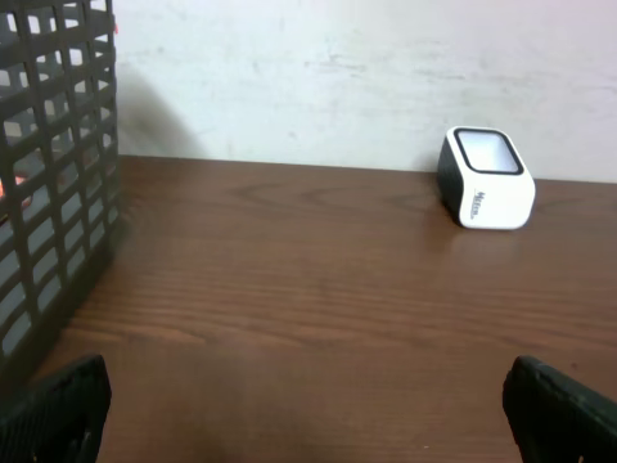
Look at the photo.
depth of the spot at pixel (440,269) ... 16 inches
farther one between the basket wall at (5,193) and the spot at pixel (161,268) ... The spot at pixel (161,268)
closer: the spot at pixel (384,250) or the spot at pixel (208,385) ... The spot at pixel (208,385)
the spot at pixel (118,275) distance from viewpoint ... 14 inches
depth to the spot at pixel (230,142) ... 22 inches
depth of the spot at pixel (613,206) ... 23 inches
real distance the spot at pixel (440,269) to the basket wall at (5,193) ... 14 inches
